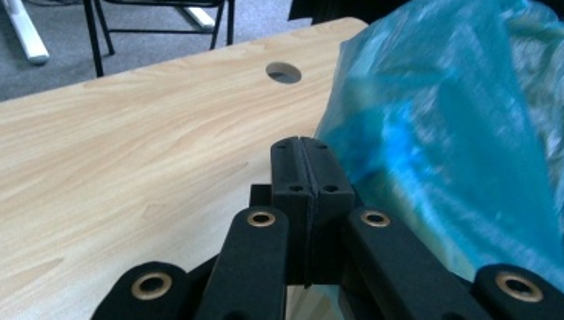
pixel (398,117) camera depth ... 0.110m
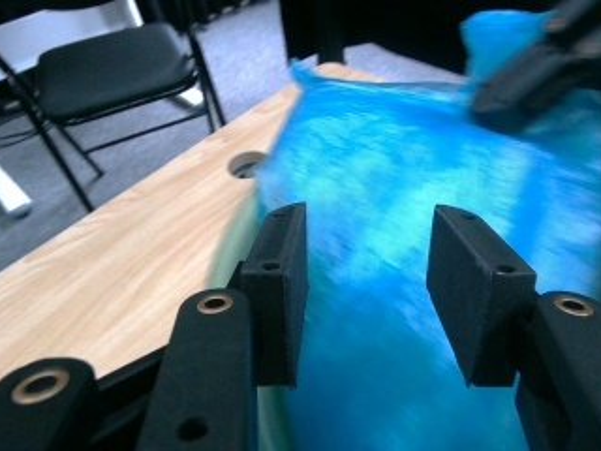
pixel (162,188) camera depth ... 0.478m
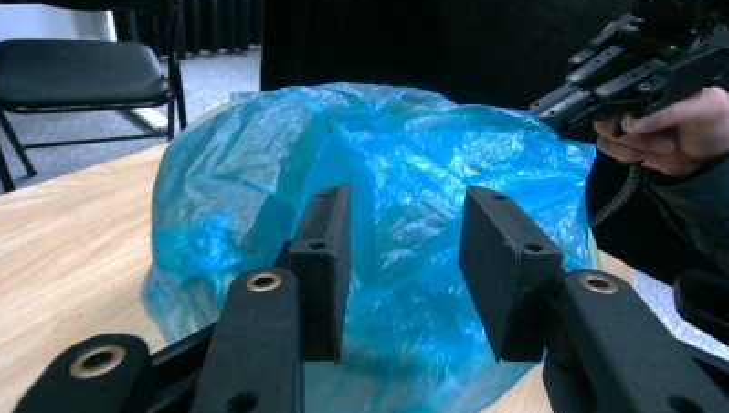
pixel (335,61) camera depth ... 1.627m
